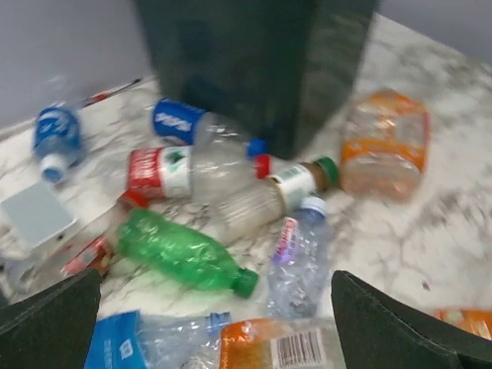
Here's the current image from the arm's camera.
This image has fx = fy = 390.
Operator: If you measured the green bottle near (171,247) with a tape, what would you get along its longest side?
Robot: About 6.2 inches
Operator: I'm about to grab the orange juice bottle near (386,137). How wide is it?
Robot: About 3.9 inches
Operator: In the real world, how wide is the green bottle near (171,247)?
Robot: About 2.2 inches
Operator: Which of the blue label near (114,366) and the red label near (145,176) is at the front, depth-wise?
Robot: The blue label
Operator: I want to know how far the green bottle near (171,247) is from the camera.
Robot: About 16.2 inches
